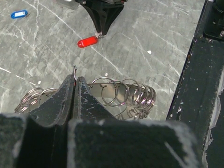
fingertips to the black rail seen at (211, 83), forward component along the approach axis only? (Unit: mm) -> 120
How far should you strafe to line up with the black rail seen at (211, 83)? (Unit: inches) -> right 9.5
